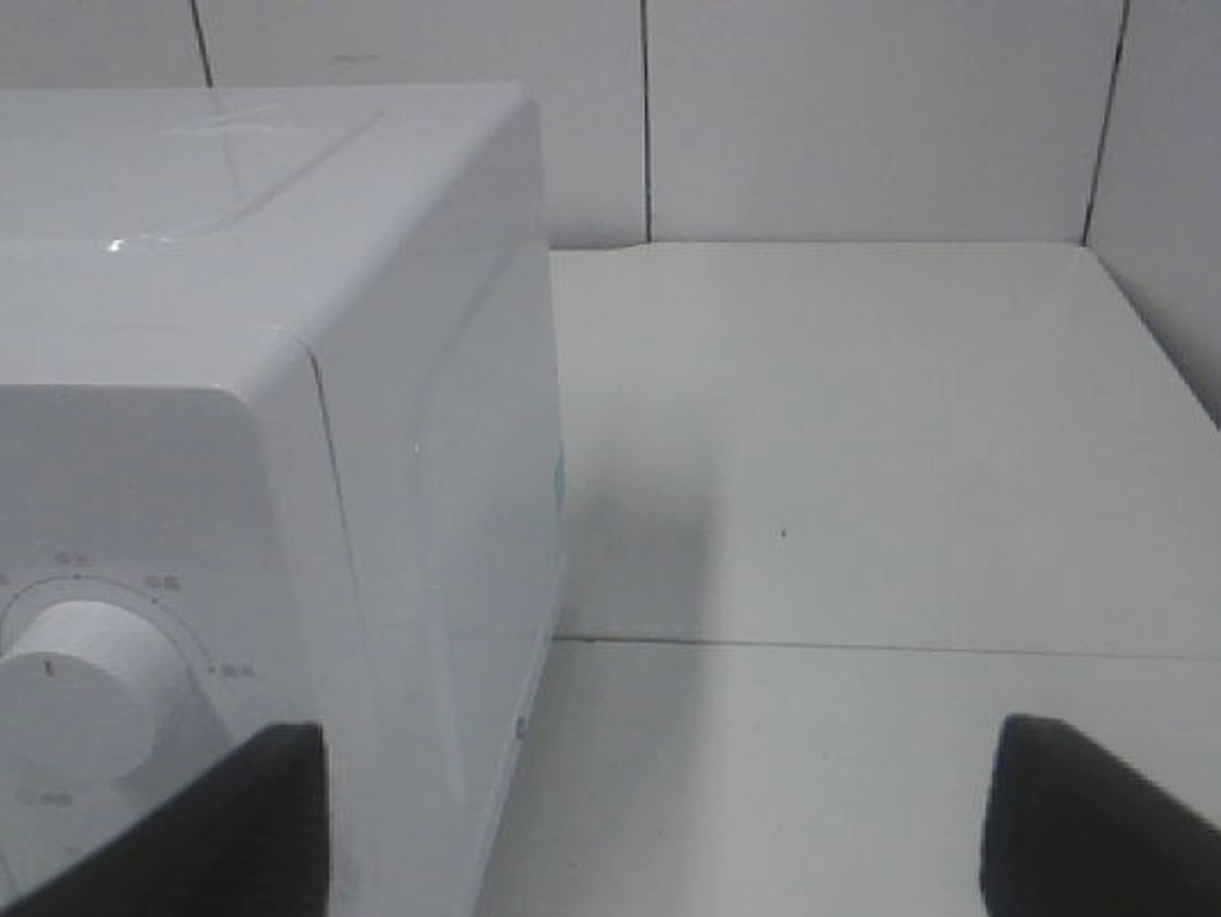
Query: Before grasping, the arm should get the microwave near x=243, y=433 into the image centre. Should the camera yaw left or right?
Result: Left
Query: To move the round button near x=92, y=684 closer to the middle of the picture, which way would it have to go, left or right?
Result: Right
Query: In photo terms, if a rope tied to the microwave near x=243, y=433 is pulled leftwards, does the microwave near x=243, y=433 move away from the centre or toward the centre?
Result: Away from the centre
